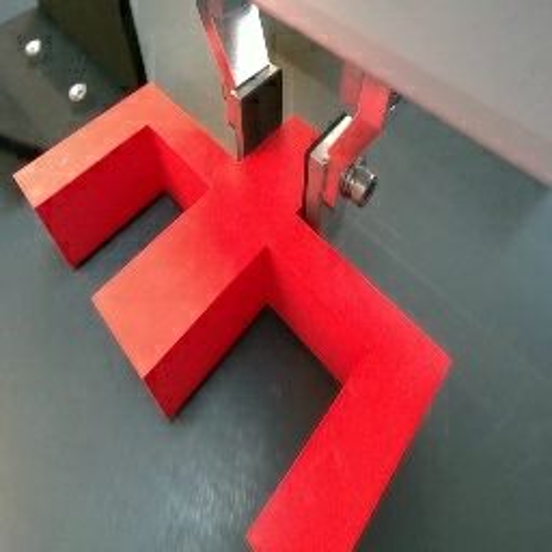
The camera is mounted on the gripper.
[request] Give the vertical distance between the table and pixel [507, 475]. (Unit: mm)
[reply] 0
